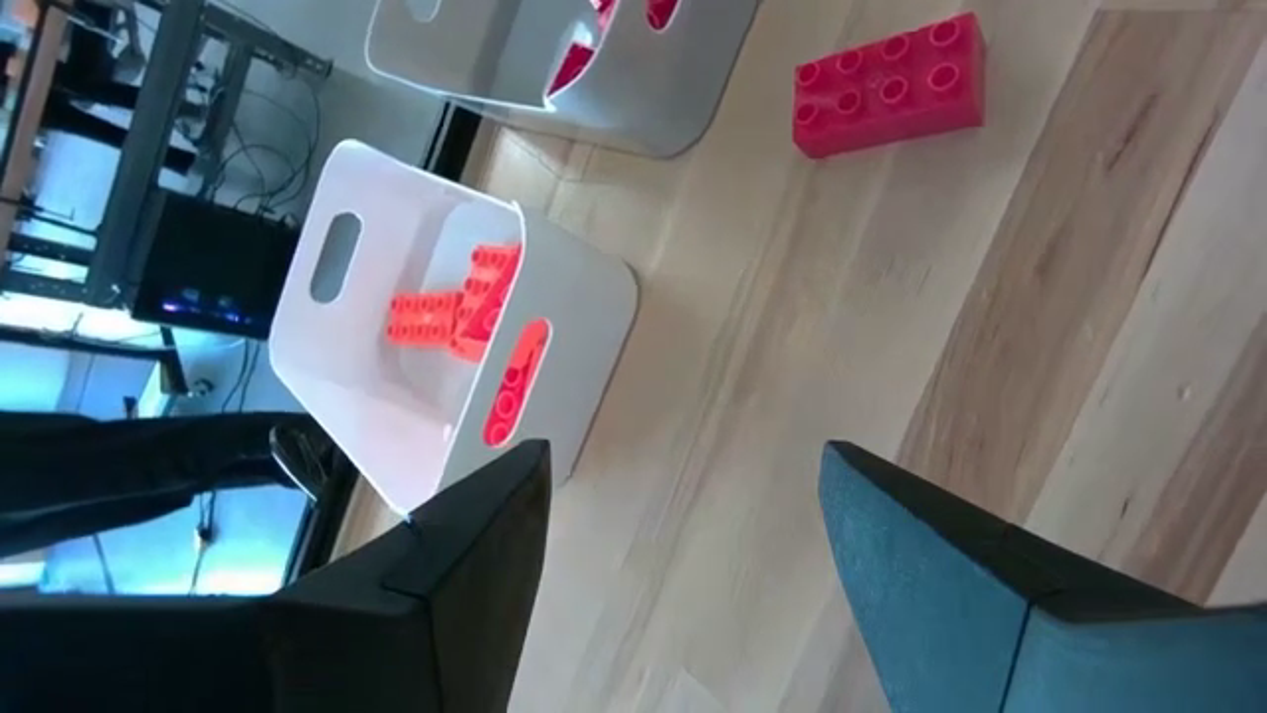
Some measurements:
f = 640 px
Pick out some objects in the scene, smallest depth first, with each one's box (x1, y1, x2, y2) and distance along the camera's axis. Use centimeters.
- red toy brick: [794, 14, 986, 158]; 21.5 cm
- white plastic bin: [366, 0, 758, 156]; 26.0 cm
- red toy brick: [546, 44, 594, 95]; 31.7 cm
- red toy brick: [386, 291, 463, 347]; 37.3 cm
- white plastic bin: [271, 141, 637, 513]; 38.4 cm

